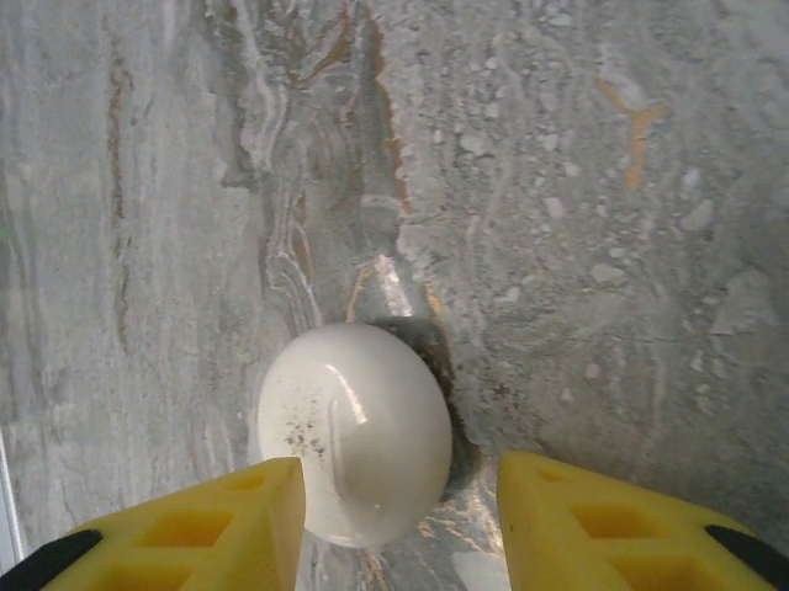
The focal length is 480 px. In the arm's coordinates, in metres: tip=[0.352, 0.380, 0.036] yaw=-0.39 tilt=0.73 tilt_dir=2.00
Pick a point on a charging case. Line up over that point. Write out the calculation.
Charging case: pixel (355, 431)
Going straight down, the gripper lands at: (402, 477)
Error right in the picture ≈ -0.009 m
Error up in the picture ≈ 0.008 m
Picture right, in the arm's axes = (cos(yaw), sin(yaw)) = (cos(-0.39), sin(-0.39)) = (0.925, -0.380)
Picture up, in the arm's axes = (-sin(yaw), cos(yaw)) = (0.380, 0.925)
Move = error right · picture right + error up · picture up = -0.009 · (0.925, -0.380) + 0.008 · (0.380, 0.925) = (-0.005, 0.011) m
New position = tip + move = (0.352, 0.380) + (-0.005, 0.011) = (0.347, 0.391) m
Length of the move = √((-0.005)² + 0.011²) = 0.012 m
Lined up before the move (within 0.02 m)? 0.012 < 0.02, so yes
